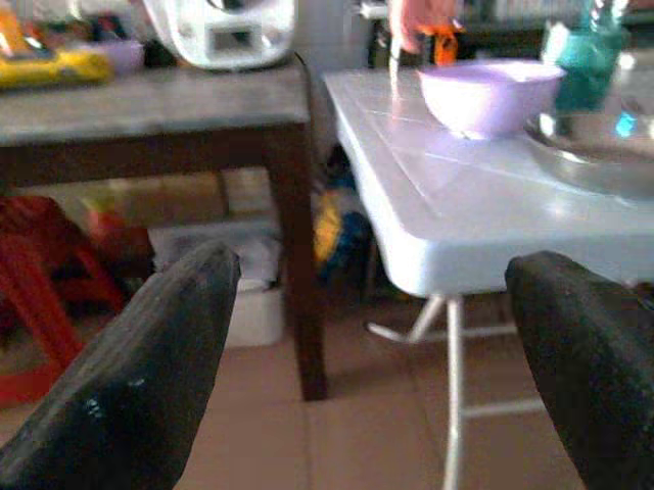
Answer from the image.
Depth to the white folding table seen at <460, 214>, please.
0.284 m
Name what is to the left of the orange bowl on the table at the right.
The bowl is light purple, not orange.
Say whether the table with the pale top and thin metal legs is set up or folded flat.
Set up
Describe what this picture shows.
A blurry indoor view between two dark gripper fingers shows a dark wooden table and a white folding table holding household items, with a red stool and a pale container below on a tiled floor.
